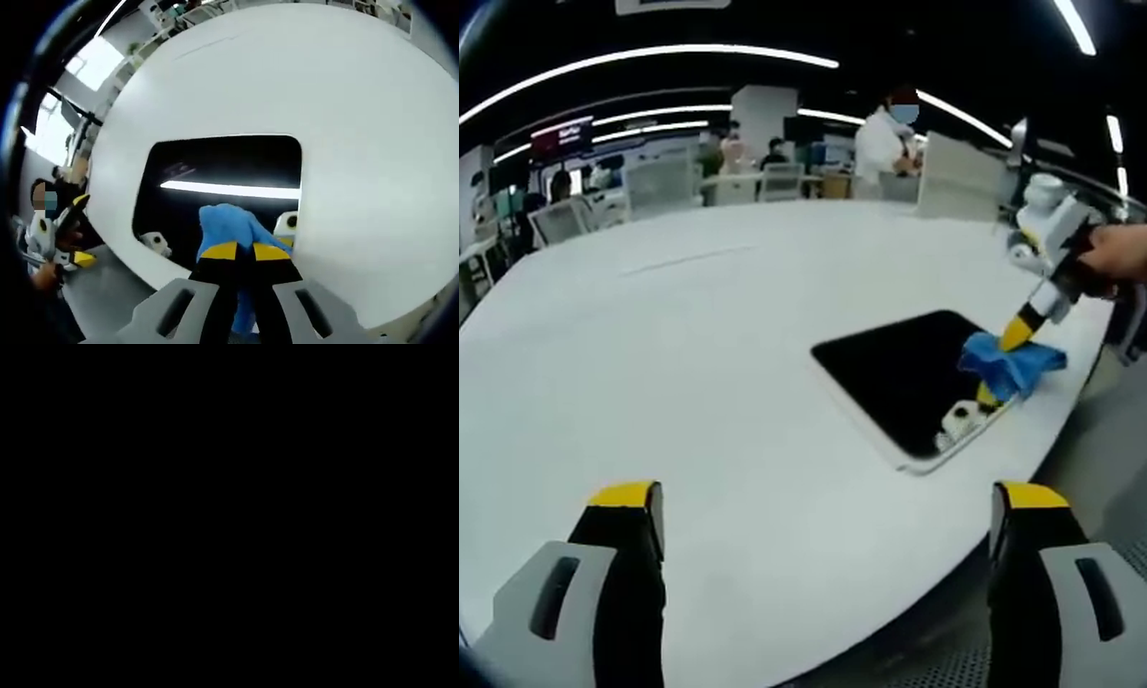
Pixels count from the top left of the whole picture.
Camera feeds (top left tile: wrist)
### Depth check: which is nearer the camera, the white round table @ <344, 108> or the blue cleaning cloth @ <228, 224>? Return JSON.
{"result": "blue cleaning cloth"}

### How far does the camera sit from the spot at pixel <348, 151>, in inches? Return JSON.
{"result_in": 5.0}

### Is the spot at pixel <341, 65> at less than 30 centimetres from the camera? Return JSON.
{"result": true}

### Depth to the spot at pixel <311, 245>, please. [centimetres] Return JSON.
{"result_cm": 11.5}

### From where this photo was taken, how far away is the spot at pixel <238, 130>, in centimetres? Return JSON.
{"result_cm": 18.0}

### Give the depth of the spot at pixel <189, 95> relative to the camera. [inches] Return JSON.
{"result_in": 9.7}

